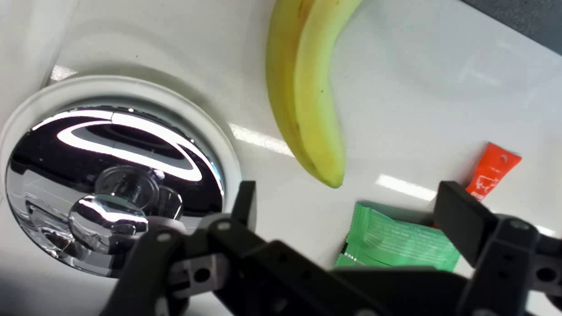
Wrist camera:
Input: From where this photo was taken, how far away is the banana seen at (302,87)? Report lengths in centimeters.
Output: 17.9 centimeters.
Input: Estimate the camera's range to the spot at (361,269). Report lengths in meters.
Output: Depth: 0.099 meters.
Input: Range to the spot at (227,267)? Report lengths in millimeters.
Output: The camera is 113 millimeters from the spot at (227,267).
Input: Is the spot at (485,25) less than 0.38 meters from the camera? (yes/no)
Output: Yes.
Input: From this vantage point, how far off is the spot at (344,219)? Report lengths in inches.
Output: Around 10.4 inches.
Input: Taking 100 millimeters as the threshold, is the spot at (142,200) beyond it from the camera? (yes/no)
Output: Yes.
